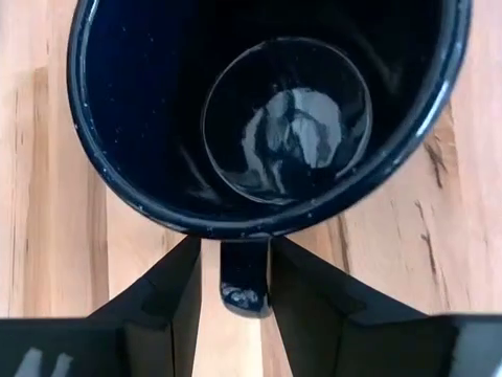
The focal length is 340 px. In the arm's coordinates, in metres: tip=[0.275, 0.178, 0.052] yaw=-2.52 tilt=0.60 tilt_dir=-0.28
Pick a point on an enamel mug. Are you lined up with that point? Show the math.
Enamel mug: pixel (267, 116)
Where the gripper would land if lowered straight down: (237, 246)
Offset right in the picture ≈ 0.002 m
Offset up in the picture ≈ 0.055 m
Picture right, in the arm's axes = (cos(yaw), sin(yaw)) = (cos(-2.52), sin(-2.52)) = (-0.813, -0.582)
Picture up, in the arm's axes = (-sin(yaw), cos(yaw)) = (0.582, -0.813)
Move = offset right · picture right + offset up · picture up = 0.002 · (-0.813, -0.582) + 0.055 · (0.582, -0.813) = (0.030, -0.046) m
Target = tip + move = (0.275, 0.178) + (0.030, -0.046) = (0.305, 0.132) m
Distance to move = √(0.030² + (-0.046)²) = 0.055 m
Lined up (within 0.02 m)? 0.055 ≥ 0.02, so no
